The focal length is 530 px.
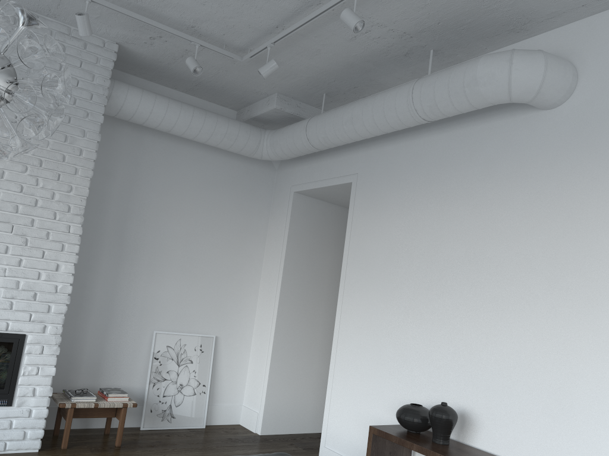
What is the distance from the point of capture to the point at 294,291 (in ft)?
17.8

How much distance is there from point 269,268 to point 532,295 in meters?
3.02

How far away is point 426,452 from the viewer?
2.98 metres

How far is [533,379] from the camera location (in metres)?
2.98

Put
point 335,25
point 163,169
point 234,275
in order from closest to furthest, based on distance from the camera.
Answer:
point 335,25, point 163,169, point 234,275

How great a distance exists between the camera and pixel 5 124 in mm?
1980

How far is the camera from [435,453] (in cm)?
293

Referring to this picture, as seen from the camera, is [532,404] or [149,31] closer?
[532,404]

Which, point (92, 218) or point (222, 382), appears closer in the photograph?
point (92, 218)

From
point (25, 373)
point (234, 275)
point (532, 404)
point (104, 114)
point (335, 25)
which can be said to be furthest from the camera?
point (234, 275)

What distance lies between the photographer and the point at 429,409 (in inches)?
126

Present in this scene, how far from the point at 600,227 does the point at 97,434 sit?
4120mm

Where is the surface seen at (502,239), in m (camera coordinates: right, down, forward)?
(1.24, 0.07, 3.32)

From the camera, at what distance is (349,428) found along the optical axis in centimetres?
413

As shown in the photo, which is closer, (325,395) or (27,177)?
(27,177)

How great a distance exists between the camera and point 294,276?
544cm

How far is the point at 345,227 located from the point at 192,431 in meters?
2.60

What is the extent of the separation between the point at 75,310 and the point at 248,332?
174cm

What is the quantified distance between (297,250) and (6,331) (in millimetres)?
2717

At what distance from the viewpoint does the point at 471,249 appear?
3.50 meters

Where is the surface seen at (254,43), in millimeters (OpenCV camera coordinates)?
(-382, -1404, 4010)

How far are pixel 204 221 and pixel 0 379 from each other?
2.25m

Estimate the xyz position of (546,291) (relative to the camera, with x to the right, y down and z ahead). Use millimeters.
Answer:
(1387, 366, 3018)
